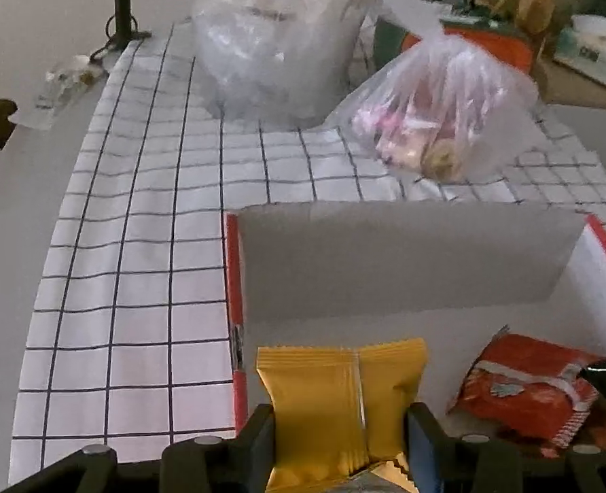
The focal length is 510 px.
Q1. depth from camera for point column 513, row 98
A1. 48.9cm

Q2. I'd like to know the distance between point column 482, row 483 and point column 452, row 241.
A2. 30.0cm

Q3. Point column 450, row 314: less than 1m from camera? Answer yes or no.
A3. yes

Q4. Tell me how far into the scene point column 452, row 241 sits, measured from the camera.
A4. 36.2cm

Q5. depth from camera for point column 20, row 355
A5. 35.3cm

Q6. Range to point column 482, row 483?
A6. 7.6cm

